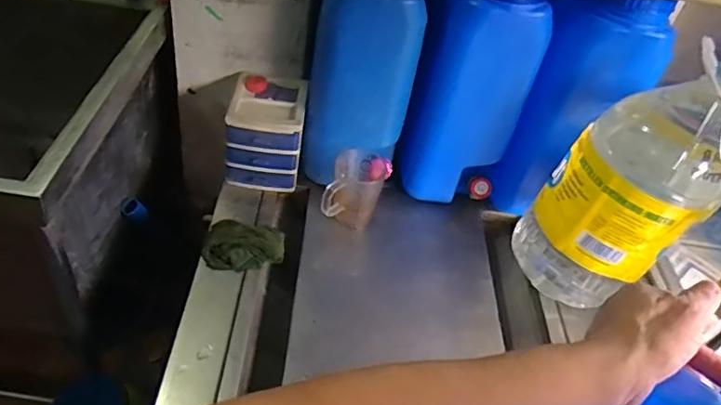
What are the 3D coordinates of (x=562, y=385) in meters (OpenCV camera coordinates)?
(0.116, 0.107, 0.340)

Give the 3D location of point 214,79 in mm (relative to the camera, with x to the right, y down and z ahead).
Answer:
(-288, -243, 1031)

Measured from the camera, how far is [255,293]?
0.859 m

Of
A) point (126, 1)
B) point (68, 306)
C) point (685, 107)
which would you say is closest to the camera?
point (685, 107)

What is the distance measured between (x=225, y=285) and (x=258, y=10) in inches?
19.23

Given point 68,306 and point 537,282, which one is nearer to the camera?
point 68,306

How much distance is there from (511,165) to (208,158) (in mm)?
609

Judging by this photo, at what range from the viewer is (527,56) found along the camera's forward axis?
868mm

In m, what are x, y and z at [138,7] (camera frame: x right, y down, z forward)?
(-0.462, -0.405, 1.064)

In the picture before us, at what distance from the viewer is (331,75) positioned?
2.936ft

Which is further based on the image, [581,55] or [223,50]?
[223,50]

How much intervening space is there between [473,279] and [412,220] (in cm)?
16.0

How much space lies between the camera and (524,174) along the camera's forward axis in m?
0.985

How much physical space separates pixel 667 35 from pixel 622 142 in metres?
0.181

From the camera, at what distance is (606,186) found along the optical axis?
78.5 centimetres

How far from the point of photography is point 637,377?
14.05 inches

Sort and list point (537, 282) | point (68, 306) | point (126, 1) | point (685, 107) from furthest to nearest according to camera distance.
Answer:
point (126, 1) > point (537, 282) > point (68, 306) > point (685, 107)

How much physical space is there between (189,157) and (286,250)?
14.22 inches

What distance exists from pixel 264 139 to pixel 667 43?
62.6 cm

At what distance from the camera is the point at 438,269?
0.941m

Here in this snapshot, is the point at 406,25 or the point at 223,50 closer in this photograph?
the point at 406,25

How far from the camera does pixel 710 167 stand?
0.753 metres

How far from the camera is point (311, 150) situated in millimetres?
992
